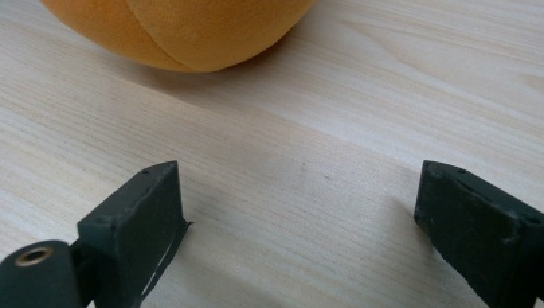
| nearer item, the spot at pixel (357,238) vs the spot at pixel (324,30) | spot at pixel (357,238) |
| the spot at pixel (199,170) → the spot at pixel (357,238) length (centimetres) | 6.3 |
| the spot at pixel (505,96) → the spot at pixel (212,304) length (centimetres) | 14.6 |
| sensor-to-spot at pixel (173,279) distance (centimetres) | 9.4 |
